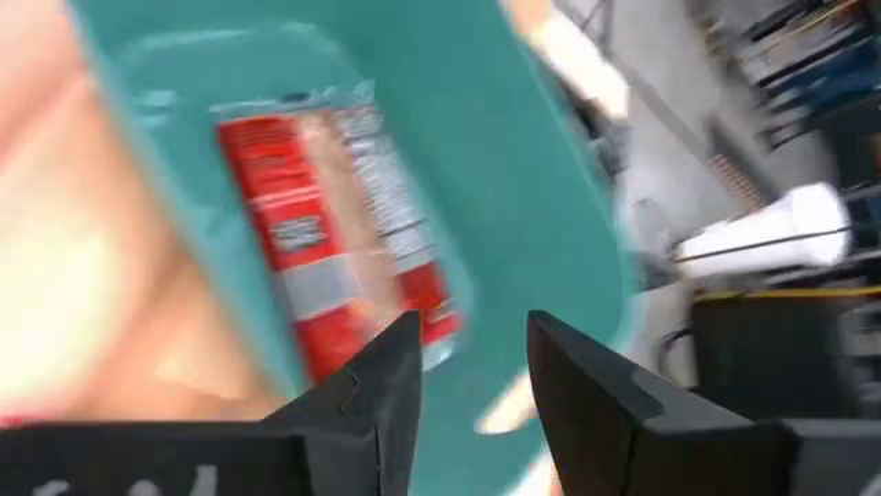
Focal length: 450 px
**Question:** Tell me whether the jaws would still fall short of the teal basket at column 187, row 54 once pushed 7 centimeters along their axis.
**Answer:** yes

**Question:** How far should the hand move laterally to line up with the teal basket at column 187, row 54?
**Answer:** left 149 millimeters

